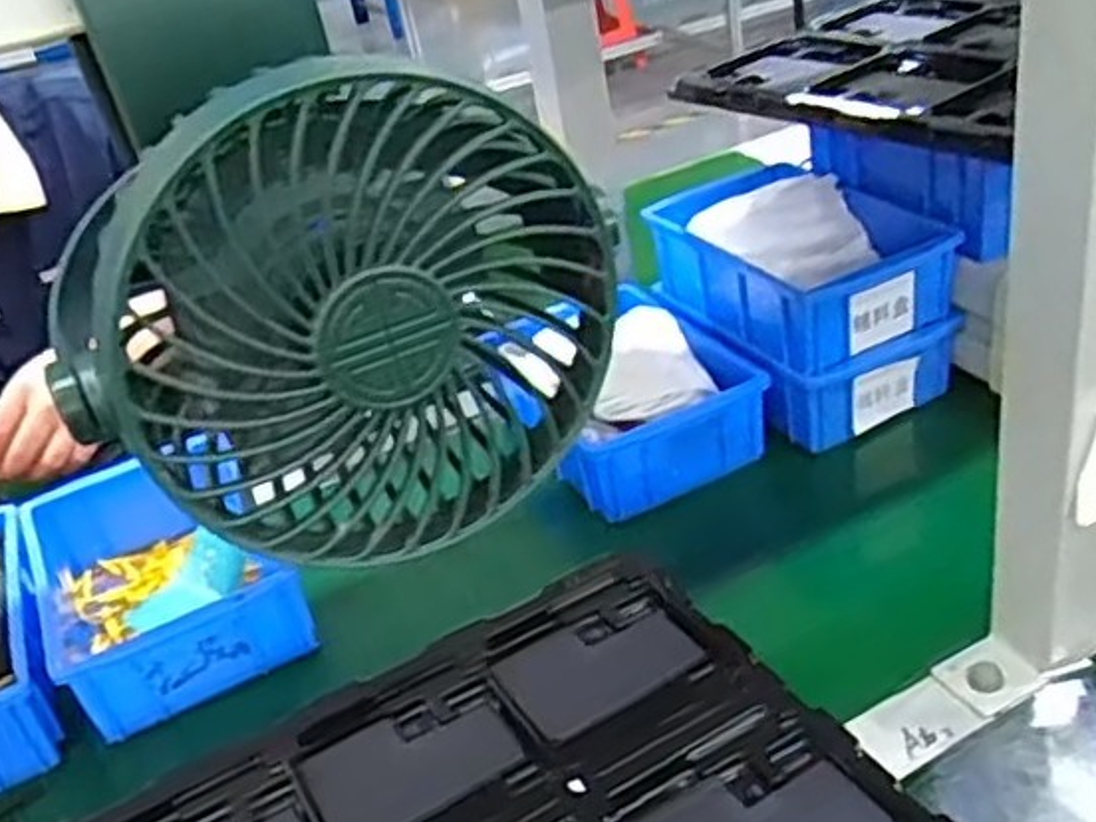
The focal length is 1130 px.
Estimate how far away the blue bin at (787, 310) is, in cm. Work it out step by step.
Edge pixels: (649, 205), (933, 325)
Physical span: about 22.6 cm
Apparent span = sqrt((933 - 649)^2 + (325 - 205)^2) = 308 px
Depth = focal length * physical span / apparent span = 1130 * 22.6 / 308 = 82.9 cm
